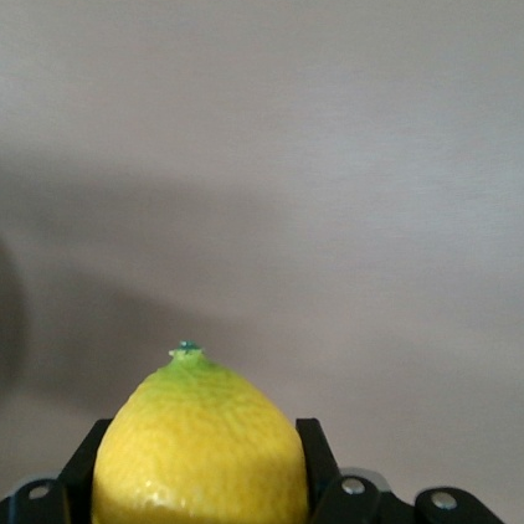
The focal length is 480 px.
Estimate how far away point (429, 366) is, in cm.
28.7
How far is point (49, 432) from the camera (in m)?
0.303
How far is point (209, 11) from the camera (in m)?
0.261
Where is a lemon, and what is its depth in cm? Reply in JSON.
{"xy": [200, 471], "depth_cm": 10.6}
